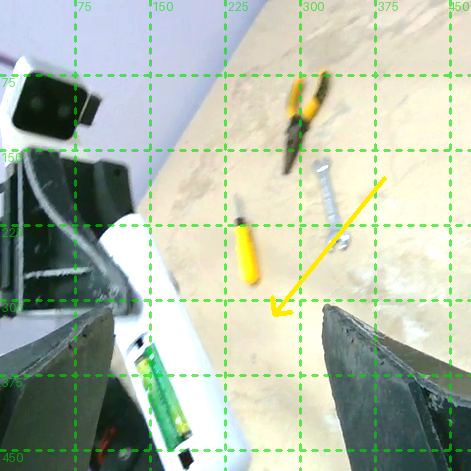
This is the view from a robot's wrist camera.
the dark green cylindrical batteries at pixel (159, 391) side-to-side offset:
0.027 m to the left.
